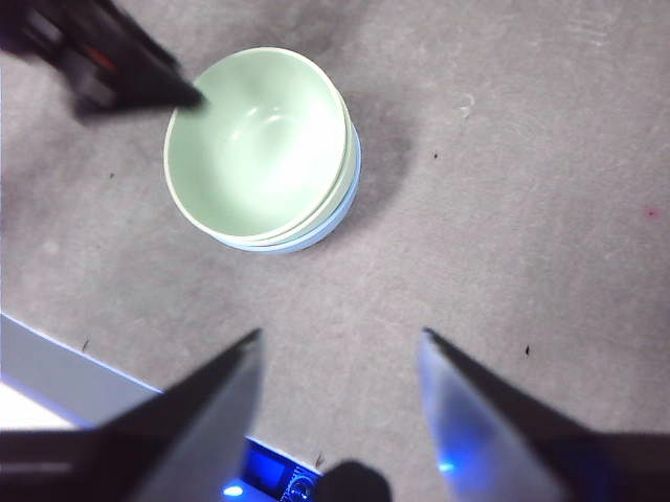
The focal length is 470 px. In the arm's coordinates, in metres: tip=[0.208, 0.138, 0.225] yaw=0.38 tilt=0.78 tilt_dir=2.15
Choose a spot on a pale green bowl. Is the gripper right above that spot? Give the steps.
Pale green bowl: pixel (254, 157)
Spot straight below the gripper: (397, 403)
Error right in the picture ≈ -0.108 m
Error up in the picture ≈ 0.190 m
Picture right, in the arm's axes = (cos(yaw), sin(yaw)) = (cos(0.38), sin(0.38)) = (0.929, 0.371)
Picture up, in the arm's axes = (-sin(yaw), cos(yaw)) = (-0.371, 0.929)
Move = error right × picture right + error up × picture up = -0.108 × (0.929, 0.371) + 0.190 × (-0.371, 0.929) = (-0.171, 0.136) m
New position = tip + move = (0.208, 0.138) + (-0.171, 0.136) = (0.037, 0.274) m
Length of the move = √((-0.171)² + 0.136²) = 0.218 m
Lined up (within 0.02 m)? 0.218 ≥ 0.02, so no
